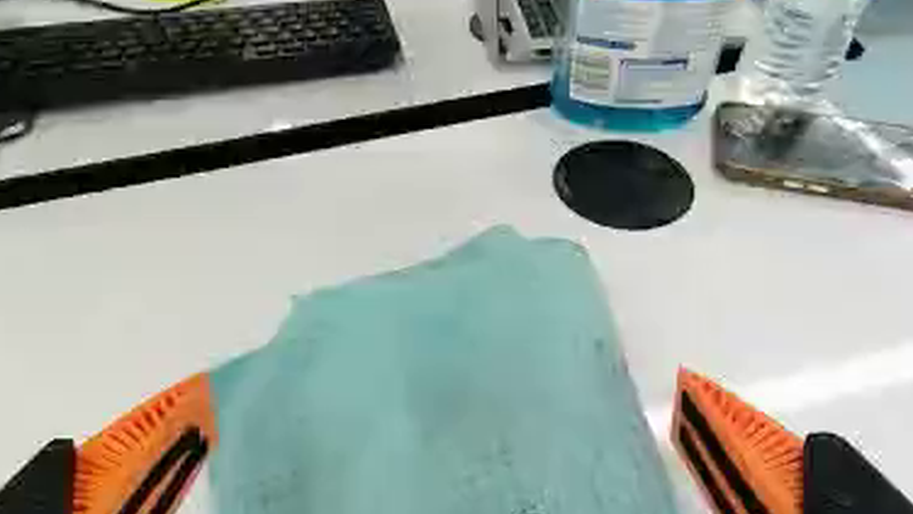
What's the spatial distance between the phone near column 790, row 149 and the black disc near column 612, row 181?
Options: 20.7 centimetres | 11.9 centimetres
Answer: 11.9 centimetres
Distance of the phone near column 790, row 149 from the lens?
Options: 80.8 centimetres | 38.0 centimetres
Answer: 38.0 centimetres
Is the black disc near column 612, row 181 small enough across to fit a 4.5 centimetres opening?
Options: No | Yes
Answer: No
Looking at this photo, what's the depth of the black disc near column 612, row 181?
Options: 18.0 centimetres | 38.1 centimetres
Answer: 38.1 centimetres
